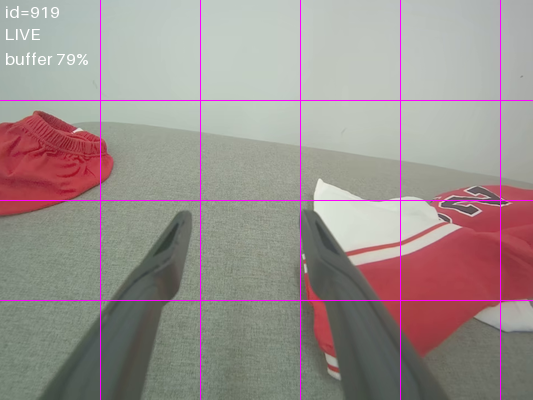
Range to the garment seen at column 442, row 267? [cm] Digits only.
22.8

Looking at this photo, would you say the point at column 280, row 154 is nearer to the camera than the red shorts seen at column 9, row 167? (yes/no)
no

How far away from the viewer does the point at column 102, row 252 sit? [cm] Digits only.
22.0

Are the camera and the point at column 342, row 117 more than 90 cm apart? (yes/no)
no

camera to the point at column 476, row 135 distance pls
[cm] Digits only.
72.2

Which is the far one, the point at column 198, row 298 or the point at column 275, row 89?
point at column 275, row 89

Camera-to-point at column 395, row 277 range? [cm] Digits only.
21.7

